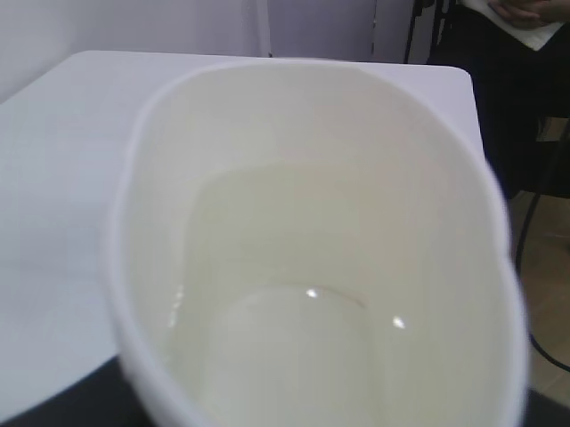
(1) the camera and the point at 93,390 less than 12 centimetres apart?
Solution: yes
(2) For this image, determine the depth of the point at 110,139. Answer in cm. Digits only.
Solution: 50.5
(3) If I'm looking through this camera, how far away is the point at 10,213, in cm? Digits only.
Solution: 41.3
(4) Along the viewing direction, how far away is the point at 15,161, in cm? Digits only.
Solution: 48.1
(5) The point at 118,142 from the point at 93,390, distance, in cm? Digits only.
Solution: 46.5
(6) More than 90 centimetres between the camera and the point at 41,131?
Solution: no
